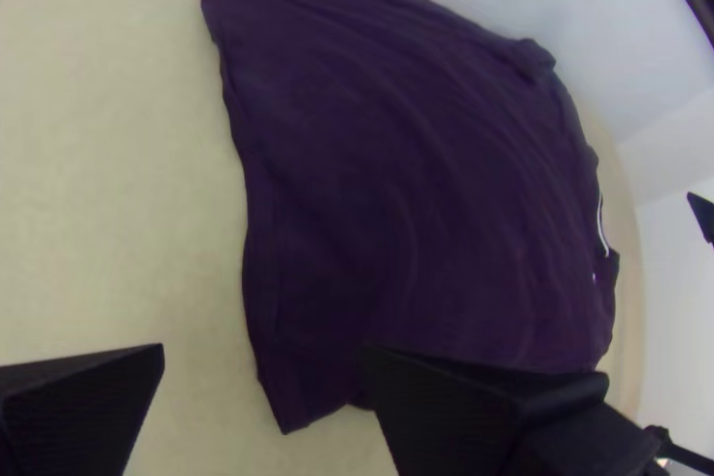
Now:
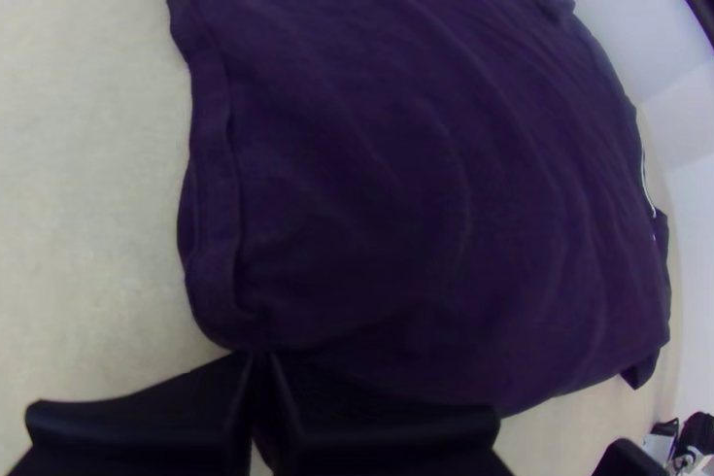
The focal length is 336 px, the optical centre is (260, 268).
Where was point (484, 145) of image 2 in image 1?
[432, 220]
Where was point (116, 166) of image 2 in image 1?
[198, 231]
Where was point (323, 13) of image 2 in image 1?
[332, 121]
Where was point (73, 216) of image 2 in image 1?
[170, 260]
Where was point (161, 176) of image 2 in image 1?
[228, 240]
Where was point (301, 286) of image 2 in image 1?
[308, 310]
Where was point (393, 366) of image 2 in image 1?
[359, 359]
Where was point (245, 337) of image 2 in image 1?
[276, 337]
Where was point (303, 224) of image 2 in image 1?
[311, 276]
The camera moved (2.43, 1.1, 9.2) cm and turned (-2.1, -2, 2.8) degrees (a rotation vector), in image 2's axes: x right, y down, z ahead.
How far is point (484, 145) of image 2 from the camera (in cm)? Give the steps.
Same point in image 1: (432, 220)
Lens distortion: too large to triangulate
Estimated depth ~ 13.7 cm
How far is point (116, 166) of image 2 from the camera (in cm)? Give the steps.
Same point in image 1: (198, 231)
Lens distortion: too large to triangulate
Estimated depth ~ 12.2 cm
